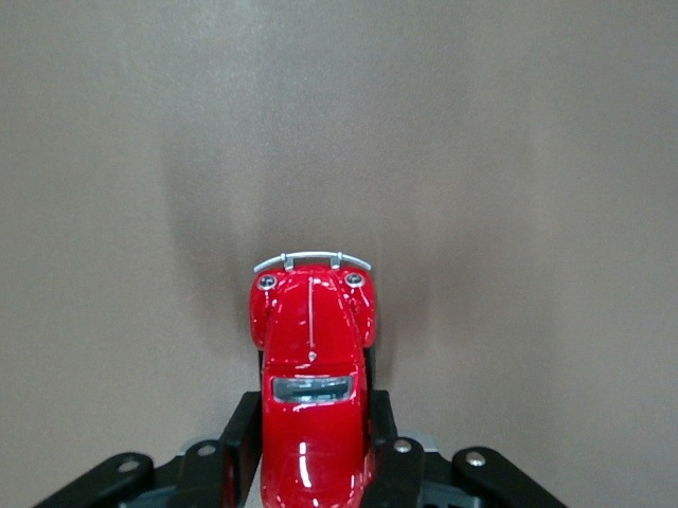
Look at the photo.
(1) Point to the red beetle toy, then give the depth in cm. Return JSON.
Solution: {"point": [314, 350], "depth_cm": 13.9}
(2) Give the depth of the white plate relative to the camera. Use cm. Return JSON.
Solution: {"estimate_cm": null}
